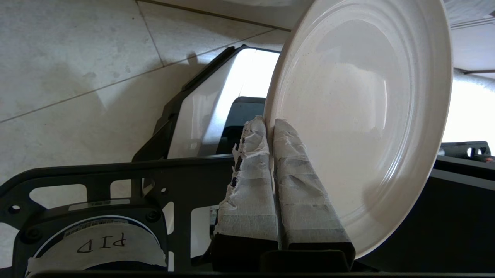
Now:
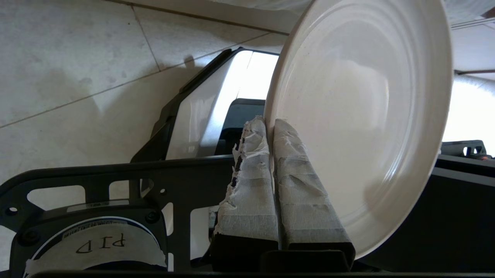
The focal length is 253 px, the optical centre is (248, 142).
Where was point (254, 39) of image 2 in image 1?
[259, 36]
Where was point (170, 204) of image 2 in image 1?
[171, 203]
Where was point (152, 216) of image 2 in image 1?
[153, 215]
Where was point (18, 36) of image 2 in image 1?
[23, 30]
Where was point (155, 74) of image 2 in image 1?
[159, 70]
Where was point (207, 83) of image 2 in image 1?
[210, 81]
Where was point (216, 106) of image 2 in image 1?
[218, 104]
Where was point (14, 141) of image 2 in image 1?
[19, 134]
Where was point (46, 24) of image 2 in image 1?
[51, 18]
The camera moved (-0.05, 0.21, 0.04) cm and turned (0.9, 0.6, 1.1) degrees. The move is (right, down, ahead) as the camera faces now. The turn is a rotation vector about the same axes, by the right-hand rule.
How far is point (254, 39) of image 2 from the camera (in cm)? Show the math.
Same point in image 1: (259, 36)
Lens distortion: small
Without the rotation = (259, 36) rotated by (-0.9, -0.6, -1.1) degrees = (254, 41)
Shift in y = 41 - 39 = 2 px, too small to triangulate
Estimated depth ≈ 70.3 cm
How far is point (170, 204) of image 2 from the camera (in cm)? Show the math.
Same point in image 1: (171, 203)
Lens distortion: small
Without the rotation = (171, 203) rotated by (-0.9, -0.6, -1.1) degrees = (169, 209)
Shift in y = 209 - 204 = 5 px, too small to triangulate
Estimated depth ≈ 23.0 cm
